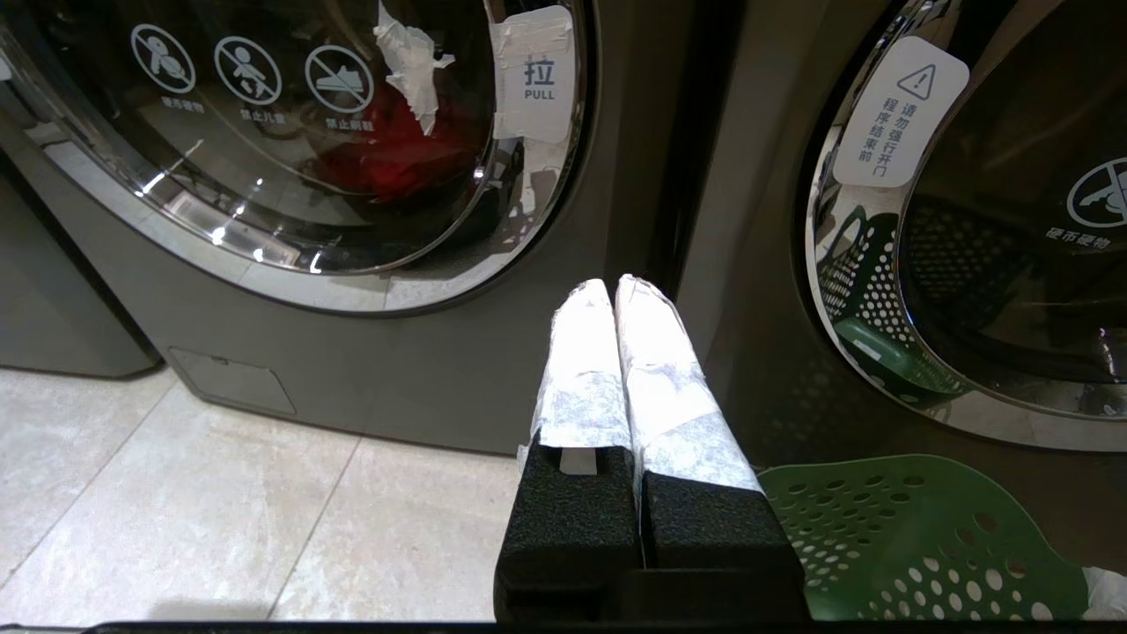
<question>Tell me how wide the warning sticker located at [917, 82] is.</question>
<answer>I'd say 53mm.</answer>
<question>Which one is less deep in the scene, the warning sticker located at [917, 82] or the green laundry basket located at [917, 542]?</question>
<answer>The warning sticker is closer.</answer>
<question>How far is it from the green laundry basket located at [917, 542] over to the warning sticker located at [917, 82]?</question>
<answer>479mm</answer>
